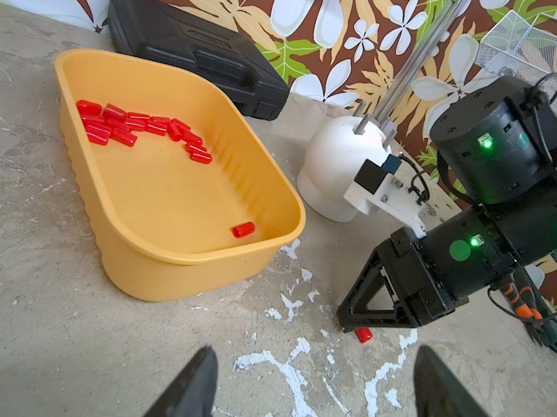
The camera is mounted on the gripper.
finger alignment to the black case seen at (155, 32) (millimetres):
left: 209; up: 57
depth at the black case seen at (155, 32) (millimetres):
418
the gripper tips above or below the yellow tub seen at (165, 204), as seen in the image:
below
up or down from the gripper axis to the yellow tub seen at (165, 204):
down
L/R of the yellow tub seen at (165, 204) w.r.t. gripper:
left
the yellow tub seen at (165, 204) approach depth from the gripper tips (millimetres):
200
